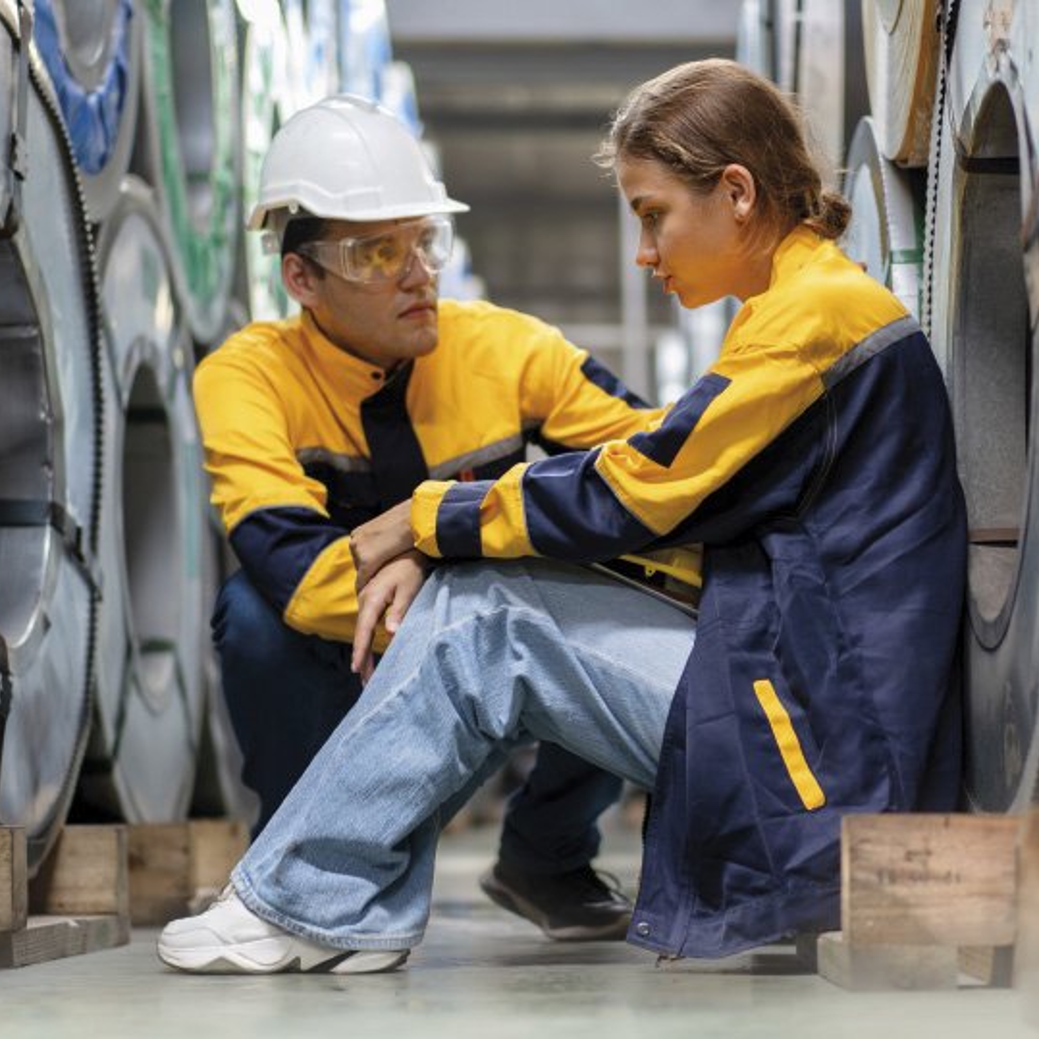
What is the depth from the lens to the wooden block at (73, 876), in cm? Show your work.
Edges: (29, 885), (129, 885)
Actual size across the line of sight: about 15.8 cm
Size in the image = 129 - 29 = 100 px
Focal length: about 1970 px
Depth = focal length * actual size / size in the image = 1970 * 15.8 / 100 = 311.3 cm
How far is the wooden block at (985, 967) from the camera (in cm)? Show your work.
Edges: (956, 968), (1013, 967)
Actual size across the line of sight: about 6.2 cm
Size in the image = sqrt((1013 - 956)^2 + (968 - 967)^2) = 57 px
Depth = focal length * actual size / size in the image = 1970 * 6.2 / 57 = 214.3 cm
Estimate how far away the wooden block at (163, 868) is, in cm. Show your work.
Edges: (158, 824), (161, 925)
Actual size across the line of sight: about 18.4 cm
Size in the image = sqrt((161 - 158)^2 + (925 - 824)^2) = 101 px
Depth = focal length * actual size / size in the image = 1970 * 18.4 / 101 = 358.9 cm
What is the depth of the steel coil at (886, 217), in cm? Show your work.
Edges: (866, 117), (917, 317)
Actual size across the line of sight: about 34.8 cm
Size in the image = sqrt((917 - 866)^2 + (317 - 117)^2) = 206 px
Depth = focal length * actual size / size in the image = 1970 * 34.8 / 206 = 332.8 cm
